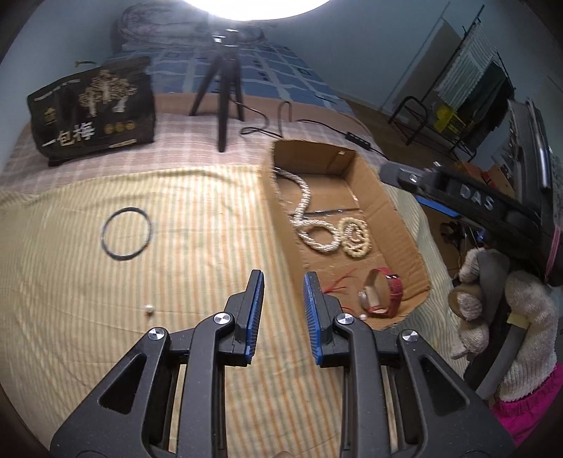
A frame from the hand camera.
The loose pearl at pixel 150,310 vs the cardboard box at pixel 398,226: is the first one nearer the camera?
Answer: yes
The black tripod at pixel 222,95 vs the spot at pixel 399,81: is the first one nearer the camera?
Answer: yes
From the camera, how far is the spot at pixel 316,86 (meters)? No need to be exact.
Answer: Estimated at 0.73 m.
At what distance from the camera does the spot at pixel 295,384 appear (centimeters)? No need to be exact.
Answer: About 18 cm.
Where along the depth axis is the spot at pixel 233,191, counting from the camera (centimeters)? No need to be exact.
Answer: Depth: 29 cm.
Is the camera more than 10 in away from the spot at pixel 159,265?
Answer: no
